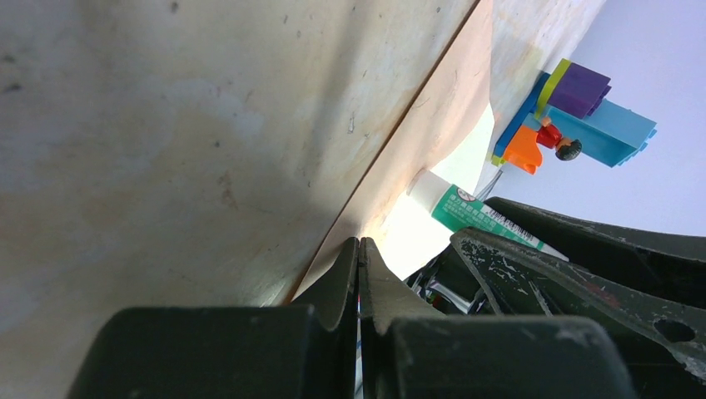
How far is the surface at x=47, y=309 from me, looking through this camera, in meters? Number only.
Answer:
0.051
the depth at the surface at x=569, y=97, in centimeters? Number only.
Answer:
34.9
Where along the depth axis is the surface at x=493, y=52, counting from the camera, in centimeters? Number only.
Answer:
16.8
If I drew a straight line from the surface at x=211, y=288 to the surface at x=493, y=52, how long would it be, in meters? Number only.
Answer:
0.157
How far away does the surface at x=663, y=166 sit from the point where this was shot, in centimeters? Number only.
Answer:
57.2
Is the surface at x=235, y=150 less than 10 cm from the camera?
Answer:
Yep
